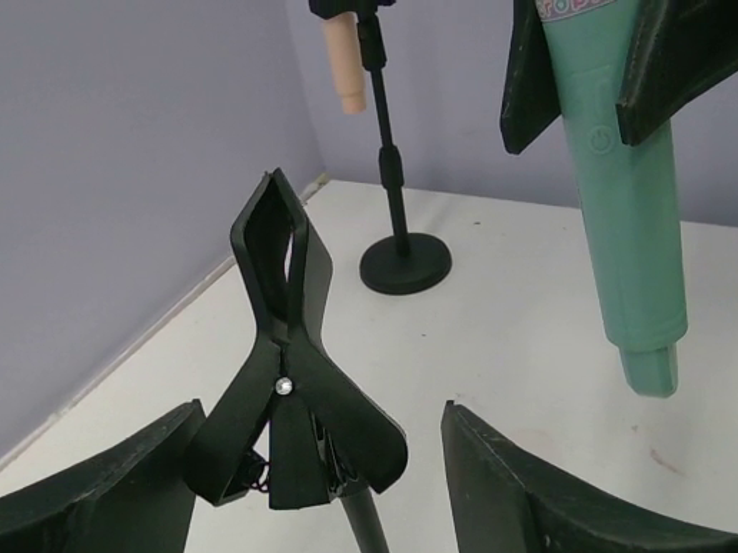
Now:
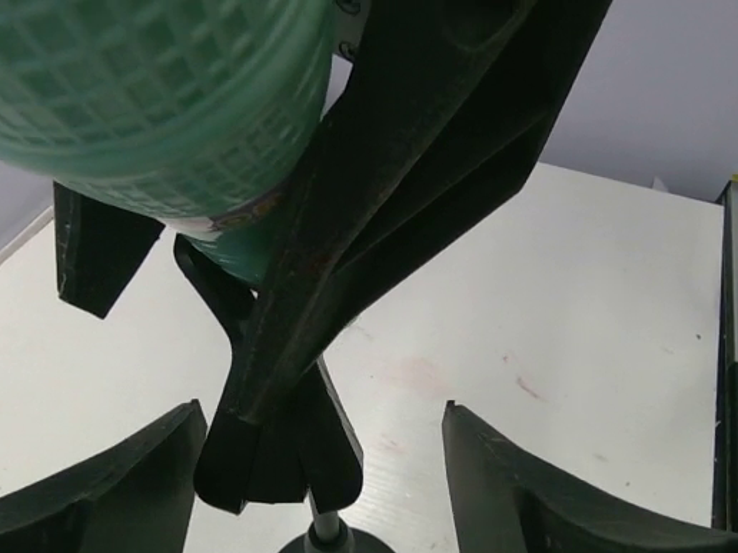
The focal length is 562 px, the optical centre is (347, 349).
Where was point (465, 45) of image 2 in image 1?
moved
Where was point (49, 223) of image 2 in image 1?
[191, 303]
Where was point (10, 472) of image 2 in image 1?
hidden
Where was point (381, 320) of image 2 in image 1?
[491, 388]
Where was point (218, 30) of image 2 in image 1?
moved
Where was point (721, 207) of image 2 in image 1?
out of view
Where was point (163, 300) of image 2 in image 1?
hidden
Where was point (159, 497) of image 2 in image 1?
on the gripper
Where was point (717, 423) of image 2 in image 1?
out of view
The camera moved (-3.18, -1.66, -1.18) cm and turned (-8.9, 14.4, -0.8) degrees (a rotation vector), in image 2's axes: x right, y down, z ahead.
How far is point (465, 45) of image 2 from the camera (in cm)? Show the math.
Match in image 1: it moved, so can't triangulate
Depth by eye: about 6.3 cm
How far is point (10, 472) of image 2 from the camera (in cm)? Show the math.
Match in image 1: hidden, so can't triangulate
Depth by eye: about 44.3 cm
